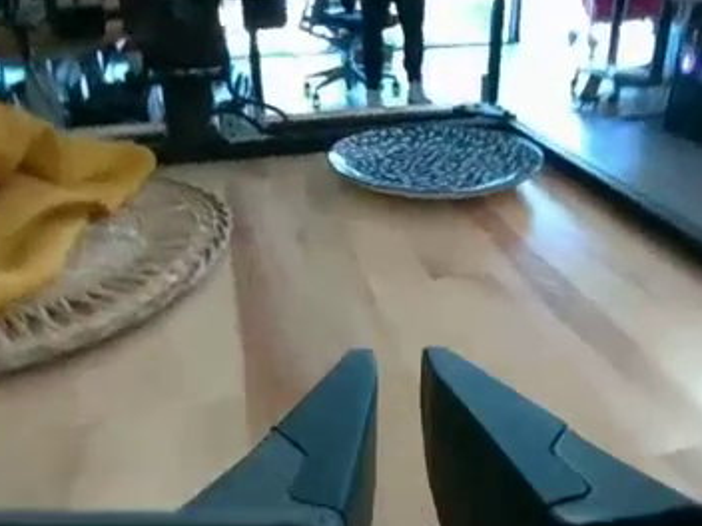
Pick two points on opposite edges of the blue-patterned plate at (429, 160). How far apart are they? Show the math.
True size ≈ 21.1 cm
Opposite edges: (330, 161), (541, 161)
Size in the image = 541 - 330 = 211 px
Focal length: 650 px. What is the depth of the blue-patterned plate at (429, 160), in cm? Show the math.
Depth = focal length · true size / size in the image = 650 · 21.1 / 211 = 65.0 cm
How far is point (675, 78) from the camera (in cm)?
358.8
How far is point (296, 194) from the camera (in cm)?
60.6
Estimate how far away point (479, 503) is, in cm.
7.4
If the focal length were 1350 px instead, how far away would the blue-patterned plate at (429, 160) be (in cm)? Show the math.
Depth = focal length · true size / size in the image = 1350 · 21.1 / 211 = 135.0 cm
